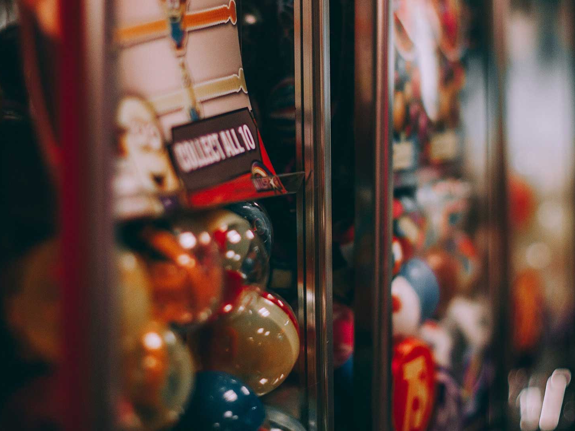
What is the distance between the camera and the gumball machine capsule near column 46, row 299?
Around 295 mm.
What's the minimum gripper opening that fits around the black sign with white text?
Just about 38 mm.
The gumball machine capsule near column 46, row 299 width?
The gumball machine capsule near column 46, row 299: about 48 mm.
